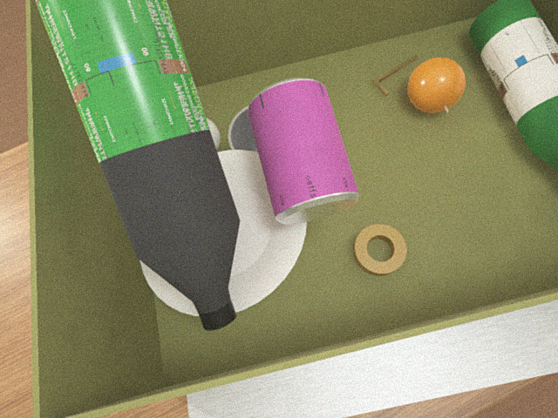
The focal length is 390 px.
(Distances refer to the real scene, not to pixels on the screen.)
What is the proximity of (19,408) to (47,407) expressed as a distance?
0.274 m

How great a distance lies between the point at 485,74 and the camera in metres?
0.543

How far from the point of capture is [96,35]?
0.822 ft

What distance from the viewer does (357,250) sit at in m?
0.456

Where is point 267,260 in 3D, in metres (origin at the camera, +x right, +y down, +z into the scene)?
(-0.011, 0.049, 0.368)

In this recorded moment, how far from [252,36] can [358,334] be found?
396mm

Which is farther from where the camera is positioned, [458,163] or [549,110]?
[458,163]

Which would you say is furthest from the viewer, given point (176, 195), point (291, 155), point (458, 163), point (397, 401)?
point (458, 163)

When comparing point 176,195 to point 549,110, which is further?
point 549,110

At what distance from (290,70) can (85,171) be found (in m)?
0.328

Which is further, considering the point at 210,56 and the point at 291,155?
the point at 210,56

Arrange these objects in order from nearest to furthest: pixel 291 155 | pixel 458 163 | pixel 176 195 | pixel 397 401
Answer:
1. pixel 176 195
2. pixel 291 155
3. pixel 397 401
4. pixel 458 163

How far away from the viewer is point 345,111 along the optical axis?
1.775 feet

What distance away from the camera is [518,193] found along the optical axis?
483mm

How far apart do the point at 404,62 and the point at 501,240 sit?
27.6cm

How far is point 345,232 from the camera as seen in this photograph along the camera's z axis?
48.4 cm

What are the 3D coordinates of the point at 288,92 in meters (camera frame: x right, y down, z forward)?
(0.007, -0.095, 0.316)

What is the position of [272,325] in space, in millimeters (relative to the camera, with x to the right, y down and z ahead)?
(-8, 136, 455)

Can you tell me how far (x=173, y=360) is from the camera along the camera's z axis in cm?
45.0

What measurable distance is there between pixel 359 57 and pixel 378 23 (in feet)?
0.168

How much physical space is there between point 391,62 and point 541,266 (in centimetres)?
33.2

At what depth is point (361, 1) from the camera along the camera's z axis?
497mm

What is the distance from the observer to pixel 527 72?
0.462m
